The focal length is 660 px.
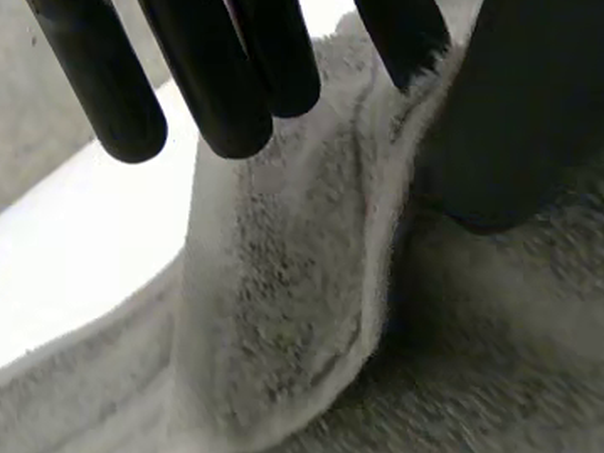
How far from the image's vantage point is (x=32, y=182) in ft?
2.027

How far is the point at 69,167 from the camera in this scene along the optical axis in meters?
0.603

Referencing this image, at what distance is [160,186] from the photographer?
456 millimetres

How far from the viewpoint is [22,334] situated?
1.316 feet
